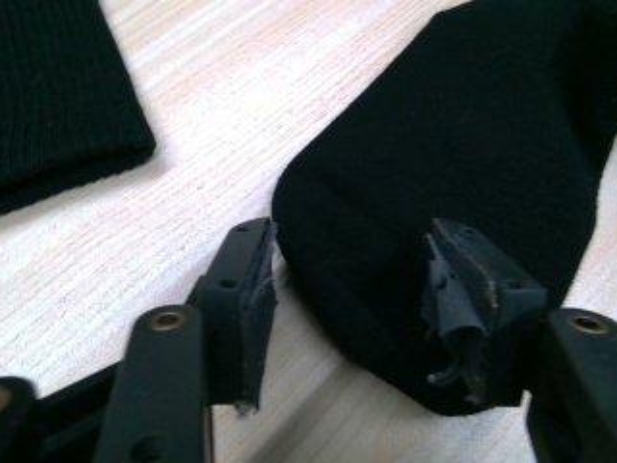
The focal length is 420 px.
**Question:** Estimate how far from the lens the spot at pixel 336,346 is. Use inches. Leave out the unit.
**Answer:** 4

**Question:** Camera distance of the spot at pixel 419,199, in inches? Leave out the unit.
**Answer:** 4

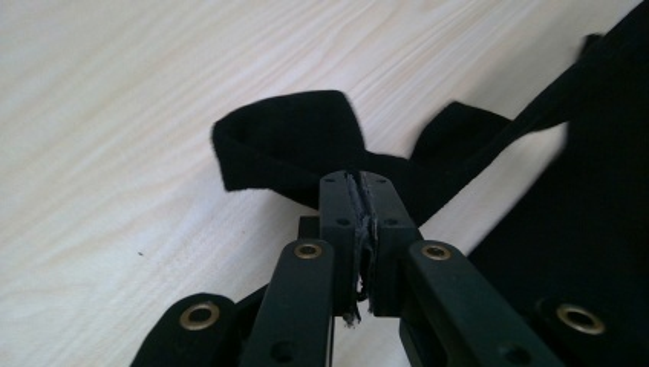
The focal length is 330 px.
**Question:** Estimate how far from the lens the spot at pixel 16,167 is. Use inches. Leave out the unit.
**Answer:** 7

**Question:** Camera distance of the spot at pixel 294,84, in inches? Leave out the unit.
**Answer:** 8

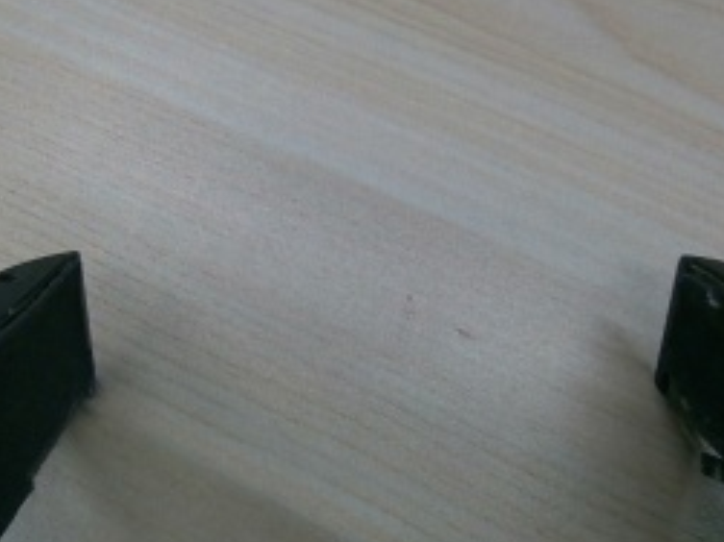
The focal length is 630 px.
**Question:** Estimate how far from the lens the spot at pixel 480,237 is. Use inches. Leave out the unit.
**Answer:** 4

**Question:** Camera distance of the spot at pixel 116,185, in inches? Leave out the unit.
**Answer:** 4

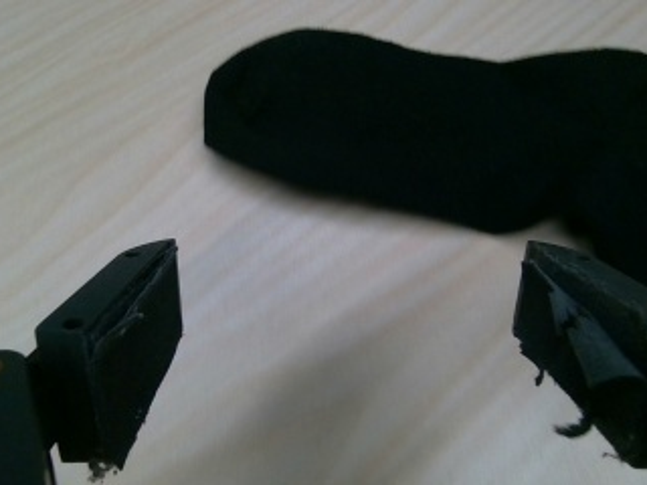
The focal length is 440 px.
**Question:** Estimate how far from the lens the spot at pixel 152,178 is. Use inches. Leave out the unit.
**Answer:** 7

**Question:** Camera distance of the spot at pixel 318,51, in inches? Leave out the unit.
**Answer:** 8

